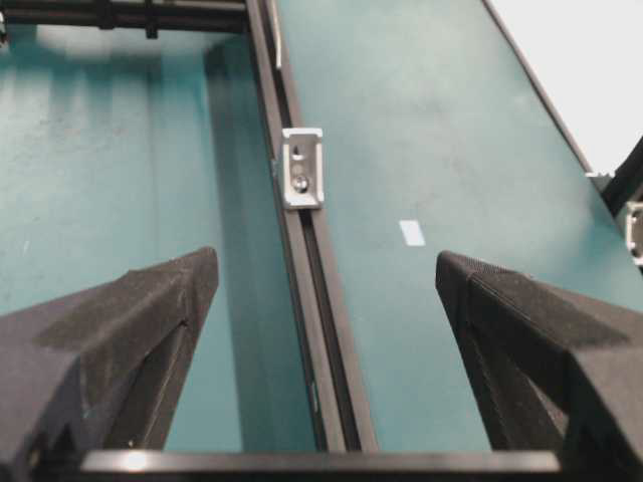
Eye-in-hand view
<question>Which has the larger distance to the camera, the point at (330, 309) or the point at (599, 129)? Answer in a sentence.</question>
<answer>Out of the point at (330, 309) and the point at (599, 129), the one further from the camera is the point at (599, 129).</answer>
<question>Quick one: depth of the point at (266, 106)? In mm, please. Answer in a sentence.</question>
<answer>The estimated depth of the point at (266, 106) from the camera is 354 mm.</answer>
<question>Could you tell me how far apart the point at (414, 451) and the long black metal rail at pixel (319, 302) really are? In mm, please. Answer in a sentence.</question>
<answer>Between the point at (414, 451) and the long black metal rail at pixel (319, 302), the distance is 79 mm.</answer>
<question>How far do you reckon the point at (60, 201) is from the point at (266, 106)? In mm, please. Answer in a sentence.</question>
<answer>The real-world distance between the point at (60, 201) and the point at (266, 106) is approximately 120 mm.</answer>
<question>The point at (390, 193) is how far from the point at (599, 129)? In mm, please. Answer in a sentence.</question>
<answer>The straight-line distance between the point at (599, 129) and the point at (390, 193) is 177 mm.</answer>
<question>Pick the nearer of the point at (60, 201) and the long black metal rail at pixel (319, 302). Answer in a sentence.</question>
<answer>Between the point at (60, 201) and the long black metal rail at pixel (319, 302), the one more in the foreground is the long black metal rail at pixel (319, 302).</answer>
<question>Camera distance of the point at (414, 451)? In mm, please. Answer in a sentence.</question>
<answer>The point at (414, 451) appears at a camera distance of 282 mm.</answer>
